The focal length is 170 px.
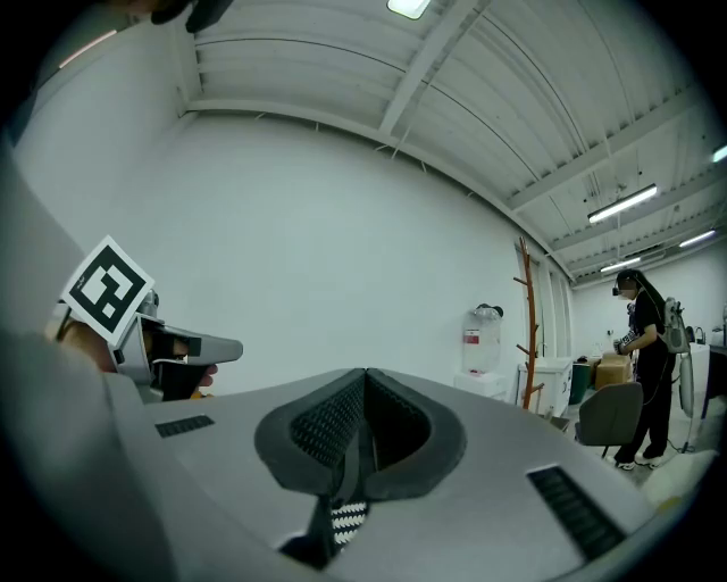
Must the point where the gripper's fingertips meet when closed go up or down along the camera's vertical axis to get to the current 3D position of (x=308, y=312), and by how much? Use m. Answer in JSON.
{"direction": "down", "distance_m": 0.095}

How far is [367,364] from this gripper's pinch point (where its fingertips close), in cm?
96.4

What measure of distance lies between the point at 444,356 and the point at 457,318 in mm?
327

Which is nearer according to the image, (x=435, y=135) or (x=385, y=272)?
(x=385, y=272)

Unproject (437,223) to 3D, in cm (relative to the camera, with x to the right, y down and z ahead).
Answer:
(68.3, -58.3, 148.4)

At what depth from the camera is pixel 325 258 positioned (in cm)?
104.6

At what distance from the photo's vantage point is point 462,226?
1.622 m

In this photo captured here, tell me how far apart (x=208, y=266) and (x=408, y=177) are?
1793 mm

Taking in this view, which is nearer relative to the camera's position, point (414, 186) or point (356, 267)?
point (356, 267)

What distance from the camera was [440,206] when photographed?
5.146ft

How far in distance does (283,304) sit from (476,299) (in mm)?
1581

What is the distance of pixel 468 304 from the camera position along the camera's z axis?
1.377m

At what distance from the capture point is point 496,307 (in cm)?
113.1

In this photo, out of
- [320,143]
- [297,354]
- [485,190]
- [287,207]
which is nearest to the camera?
[297,354]

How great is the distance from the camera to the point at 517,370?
1.481 metres

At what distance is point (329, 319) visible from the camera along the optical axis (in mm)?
967

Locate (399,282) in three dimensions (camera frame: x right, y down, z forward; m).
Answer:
(0.241, -0.023, 1.181)

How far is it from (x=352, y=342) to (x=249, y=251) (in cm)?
81.3

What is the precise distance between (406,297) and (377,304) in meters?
0.224

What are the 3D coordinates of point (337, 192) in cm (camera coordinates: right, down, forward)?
(-20.1, -70.1, 119.6)

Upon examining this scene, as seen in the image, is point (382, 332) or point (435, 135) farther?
point (435, 135)

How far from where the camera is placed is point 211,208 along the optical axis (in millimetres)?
850

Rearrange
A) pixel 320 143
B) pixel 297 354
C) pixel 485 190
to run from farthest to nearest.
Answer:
1. pixel 485 190
2. pixel 320 143
3. pixel 297 354

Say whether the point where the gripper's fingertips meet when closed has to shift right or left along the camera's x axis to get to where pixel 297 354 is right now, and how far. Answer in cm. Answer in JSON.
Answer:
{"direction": "left", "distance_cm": 35.9}

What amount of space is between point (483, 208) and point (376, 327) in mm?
2165

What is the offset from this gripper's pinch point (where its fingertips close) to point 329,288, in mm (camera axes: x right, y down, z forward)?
(-199, -39, 905)

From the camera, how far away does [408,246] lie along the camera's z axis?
1.287 meters
